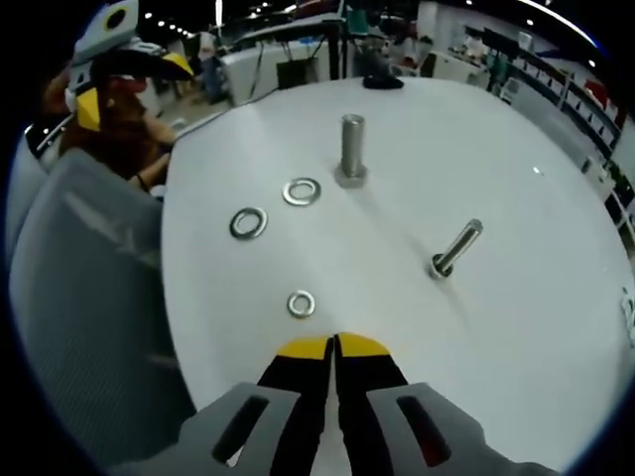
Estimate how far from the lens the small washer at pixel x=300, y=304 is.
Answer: 5.5 inches
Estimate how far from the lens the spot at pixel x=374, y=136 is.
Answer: 9.8 inches
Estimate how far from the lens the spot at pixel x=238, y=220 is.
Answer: 7.1 inches
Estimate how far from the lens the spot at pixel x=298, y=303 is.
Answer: 5.5 inches
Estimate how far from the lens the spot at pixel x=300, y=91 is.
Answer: 14.5 inches
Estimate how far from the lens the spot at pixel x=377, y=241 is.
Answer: 6.4 inches
